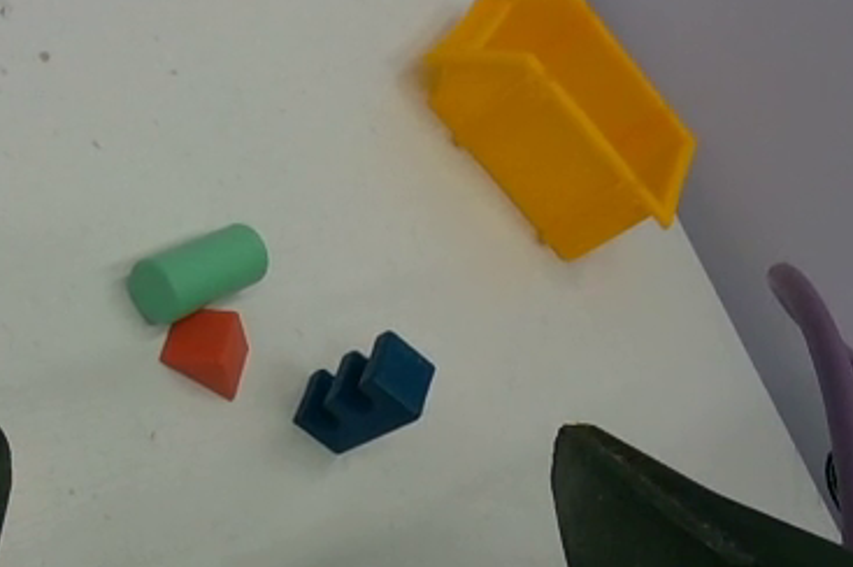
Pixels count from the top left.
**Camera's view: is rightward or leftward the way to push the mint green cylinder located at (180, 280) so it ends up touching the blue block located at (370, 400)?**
rightward

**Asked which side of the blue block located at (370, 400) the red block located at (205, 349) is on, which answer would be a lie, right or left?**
right

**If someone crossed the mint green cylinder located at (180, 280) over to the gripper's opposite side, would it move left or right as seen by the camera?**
right

